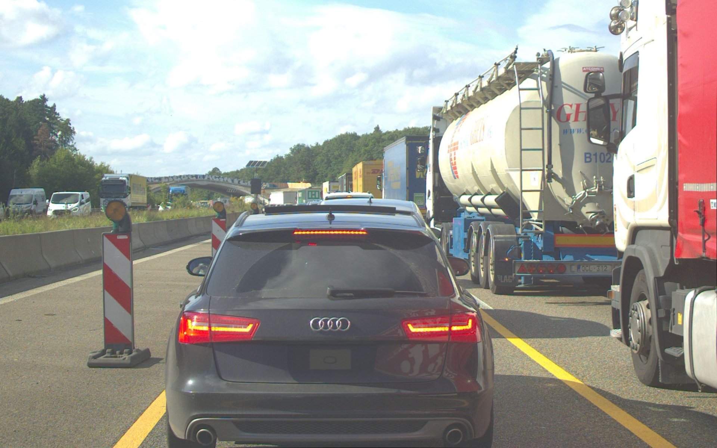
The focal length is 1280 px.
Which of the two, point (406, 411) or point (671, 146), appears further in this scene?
point (671, 146)

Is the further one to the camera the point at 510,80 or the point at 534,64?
the point at 510,80

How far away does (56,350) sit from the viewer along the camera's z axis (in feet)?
42.6

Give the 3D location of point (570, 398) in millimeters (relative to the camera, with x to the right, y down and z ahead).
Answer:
(1664, 1386, 9947)

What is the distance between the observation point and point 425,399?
6466 millimetres

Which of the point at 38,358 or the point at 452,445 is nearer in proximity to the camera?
the point at 452,445

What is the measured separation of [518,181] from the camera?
20.8 metres

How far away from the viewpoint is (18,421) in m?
8.87

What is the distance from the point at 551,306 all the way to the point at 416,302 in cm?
1261

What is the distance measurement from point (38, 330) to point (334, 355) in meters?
9.10

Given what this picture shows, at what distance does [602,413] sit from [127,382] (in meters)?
4.04

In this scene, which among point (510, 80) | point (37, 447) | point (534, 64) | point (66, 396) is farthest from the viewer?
point (510, 80)

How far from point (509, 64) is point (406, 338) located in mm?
14477

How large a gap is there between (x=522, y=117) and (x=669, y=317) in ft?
31.2

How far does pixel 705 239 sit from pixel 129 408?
429cm

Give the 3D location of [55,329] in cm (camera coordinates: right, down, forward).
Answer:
(-354, 129, 1510)

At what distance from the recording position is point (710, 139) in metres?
8.49

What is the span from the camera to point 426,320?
6.57m

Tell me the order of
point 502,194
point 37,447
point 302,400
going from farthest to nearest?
1. point 502,194
2. point 37,447
3. point 302,400

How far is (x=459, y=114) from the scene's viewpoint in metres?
30.0

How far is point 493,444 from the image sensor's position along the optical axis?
276 inches

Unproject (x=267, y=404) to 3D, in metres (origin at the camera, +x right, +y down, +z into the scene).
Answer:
(-0.45, 0.93, 6.47)

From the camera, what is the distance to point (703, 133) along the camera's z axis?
8542 millimetres
